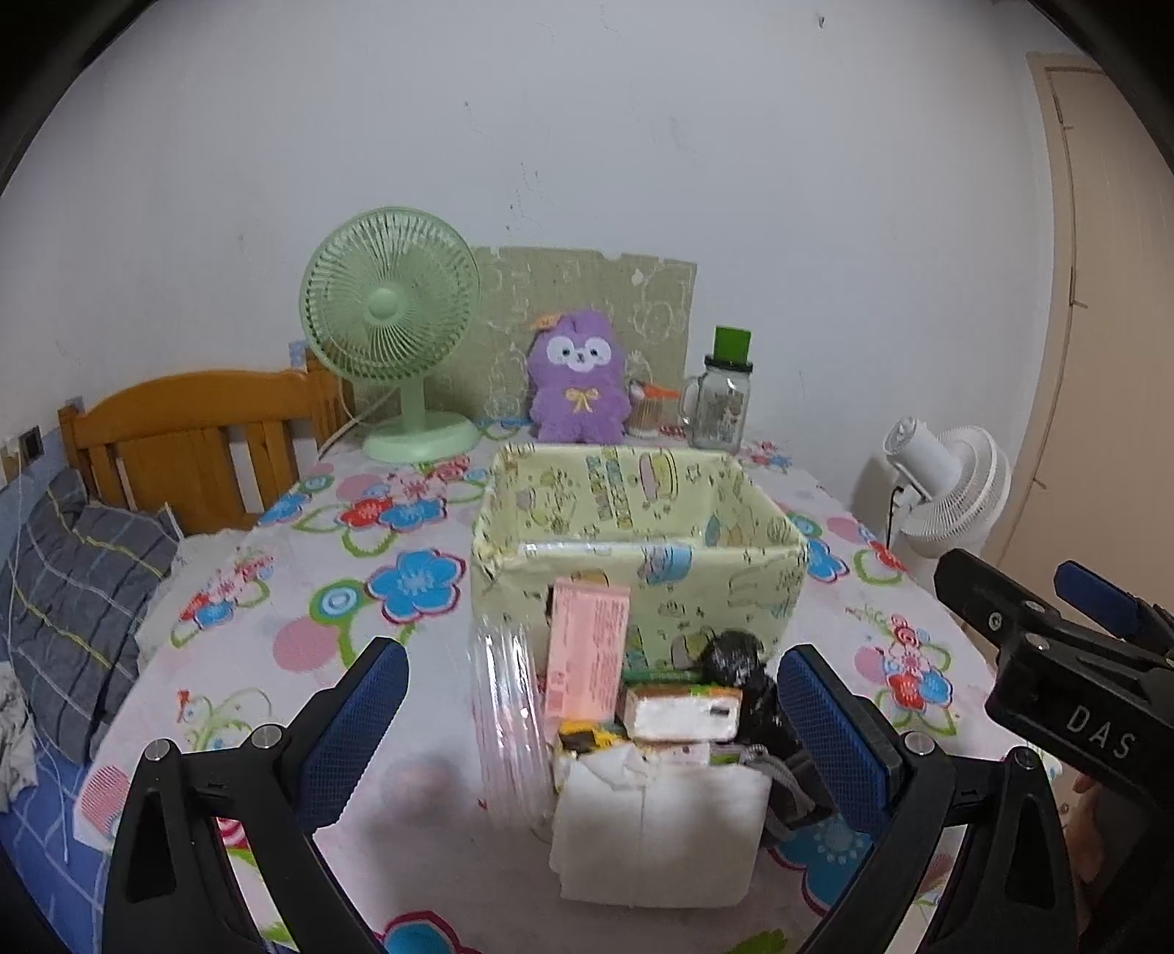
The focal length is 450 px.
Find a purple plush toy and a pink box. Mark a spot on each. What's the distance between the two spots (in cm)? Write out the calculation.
Purple plush toy: pixel (577, 359), depth ≈ 61.0 cm
Pink box: pixel (588, 621), depth ≈ 23.2 cm
Gap in the image plane ≈ 27.3 cm
Depth gap = 61.0 - 23.2 = 37.8 cm
Straight-line distance = √(gap in the image plane² + depth gap²) = √(27.3² + 37.8²) = 46.6 cm
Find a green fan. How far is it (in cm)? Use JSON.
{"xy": [393, 286], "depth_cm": 41.3}
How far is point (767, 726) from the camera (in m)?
0.224
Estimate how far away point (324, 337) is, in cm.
43.6
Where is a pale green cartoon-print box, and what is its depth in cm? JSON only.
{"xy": [706, 555], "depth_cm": 23.8}
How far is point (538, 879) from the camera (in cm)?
16.1
